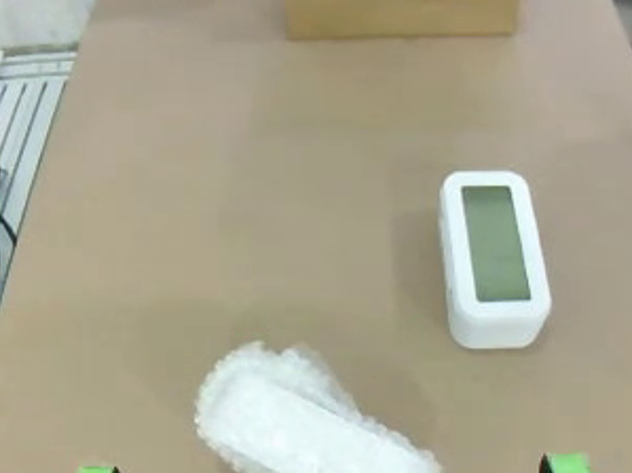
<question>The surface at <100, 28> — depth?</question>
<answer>82.5cm.</answer>
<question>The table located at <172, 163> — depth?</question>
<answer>69.3cm.</answer>
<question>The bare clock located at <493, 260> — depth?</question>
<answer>55.6cm.</answer>
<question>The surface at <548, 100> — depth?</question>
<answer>72.0cm.</answer>
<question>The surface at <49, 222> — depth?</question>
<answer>66.0cm.</answer>
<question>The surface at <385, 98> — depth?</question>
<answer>73.2cm.</answer>
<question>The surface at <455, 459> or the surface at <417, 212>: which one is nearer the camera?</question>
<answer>The surface at <455, 459>.</answer>
